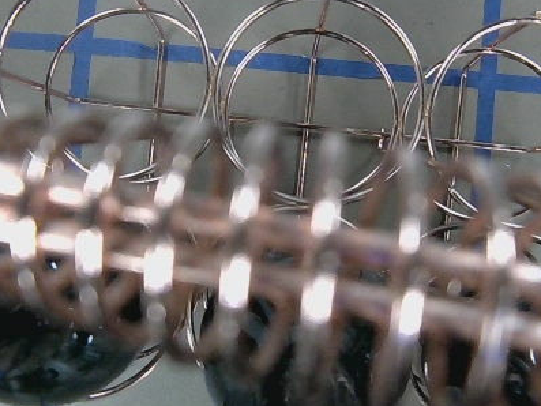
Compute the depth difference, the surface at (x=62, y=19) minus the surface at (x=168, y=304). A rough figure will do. The surface at (x=62, y=19) is 26cm farther back.
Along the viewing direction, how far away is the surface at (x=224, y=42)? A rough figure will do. About 36cm.
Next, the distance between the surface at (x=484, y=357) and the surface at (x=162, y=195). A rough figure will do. Looks like 6cm.
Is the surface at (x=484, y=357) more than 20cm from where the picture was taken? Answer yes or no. No.
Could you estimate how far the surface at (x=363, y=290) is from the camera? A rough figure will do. 10cm.
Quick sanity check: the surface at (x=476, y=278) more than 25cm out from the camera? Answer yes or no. No.
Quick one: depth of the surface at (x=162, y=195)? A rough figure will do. Looks like 10cm.
